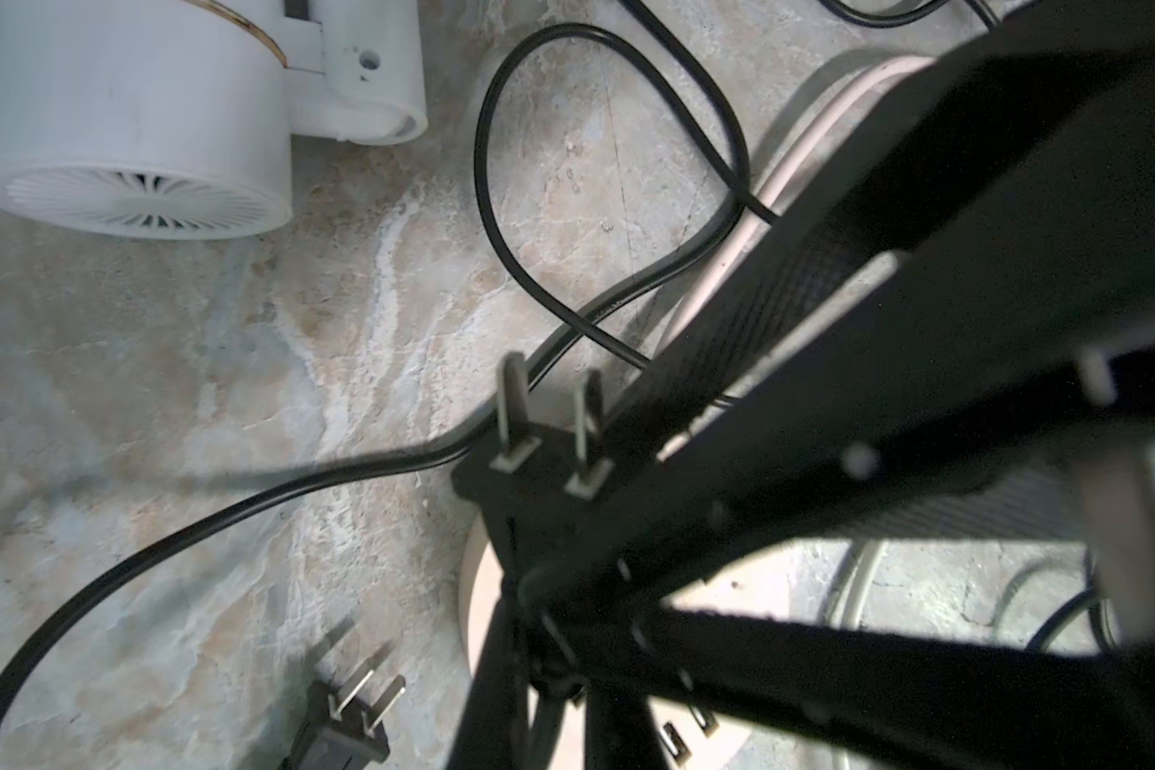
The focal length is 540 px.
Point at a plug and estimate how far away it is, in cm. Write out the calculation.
Position in the image: (339, 742)
Endpoints: (309, 710), (387, 741)
Span in the image = sqrt((387 - 309)^2 + (741 - 710)^2) = 84 px
Real span: about 2.6 cm
Depth = focal length * real span / span in the image = 540 * 2.6 / 84 = 16.7 cm
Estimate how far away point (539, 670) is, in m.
0.08
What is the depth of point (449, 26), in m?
0.20
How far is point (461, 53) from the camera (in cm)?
19.9
